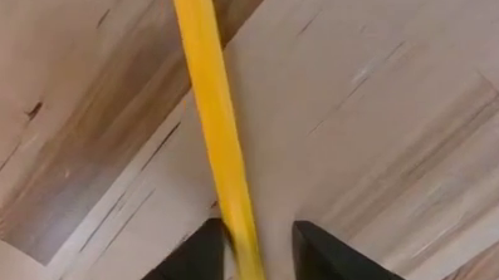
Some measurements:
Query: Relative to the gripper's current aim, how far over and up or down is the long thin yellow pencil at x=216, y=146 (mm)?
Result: 13 mm left and 28 mm up
